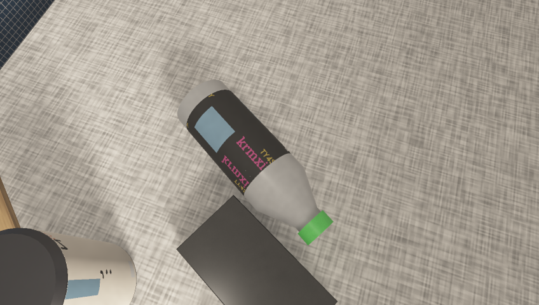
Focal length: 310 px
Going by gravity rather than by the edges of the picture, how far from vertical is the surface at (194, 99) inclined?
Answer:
Around 72°.
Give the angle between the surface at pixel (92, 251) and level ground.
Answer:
Around 90°.
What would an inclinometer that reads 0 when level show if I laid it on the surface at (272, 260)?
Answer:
Around 0°.
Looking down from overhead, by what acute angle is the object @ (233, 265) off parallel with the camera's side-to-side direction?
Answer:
Around 45°.
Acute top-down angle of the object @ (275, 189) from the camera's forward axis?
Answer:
Around 41°.
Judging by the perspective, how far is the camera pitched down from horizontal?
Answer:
Around 69°.
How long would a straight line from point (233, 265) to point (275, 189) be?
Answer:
Around 3 inches.
